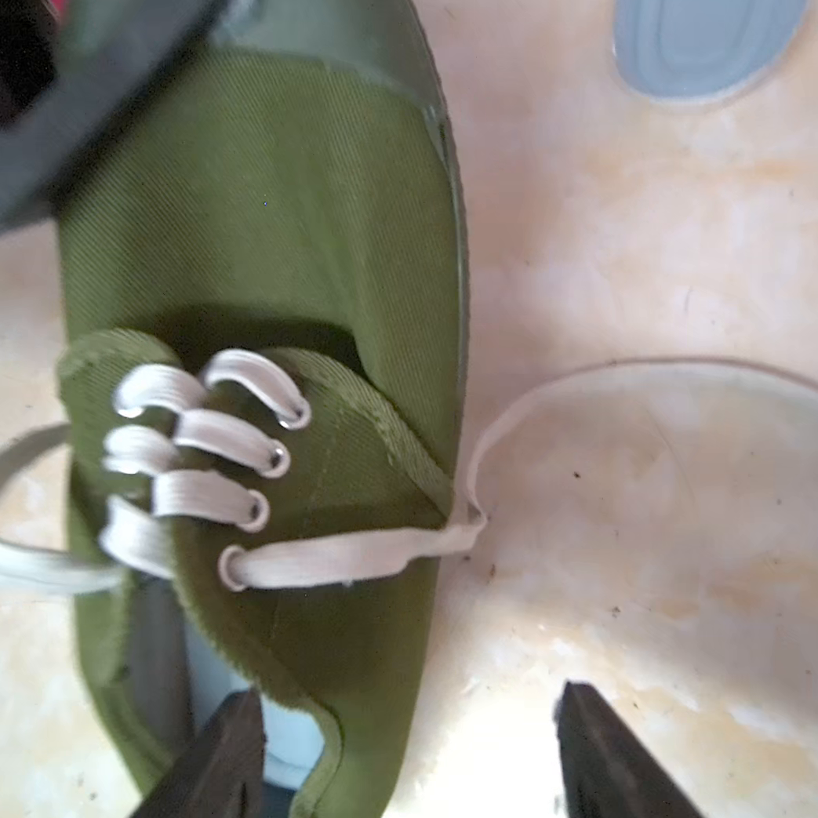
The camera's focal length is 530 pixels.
1. If the shoe and the separate grey-blue insole were accidentally swapped, on which side of the separate grey-blue insole would the shoe then be, right or left? Answer in JSON.
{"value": "right"}
2. In a horizontally flipped copy of this image, which side of the shoe would the separate grey-blue insole be on, left or right? Answer in JSON.
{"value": "left"}
3. Suppose a depth-based mist overlay is applied to the picture. Which of the shoe or the separate grey-blue insole would be hidden less by the mist? Answer in JSON.
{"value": "the shoe"}
4. For which would a laser rangefinder at the camera measure a longer light flight time: the separate grey-blue insole or the shoe? Answer in JSON.
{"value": "the separate grey-blue insole"}
5. A horizontal line sweeps up the photo from the bottom edge. Which of the separate grey-blue insole or the shoe does it touch first? Answer in JSON.
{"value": "the shoe"}
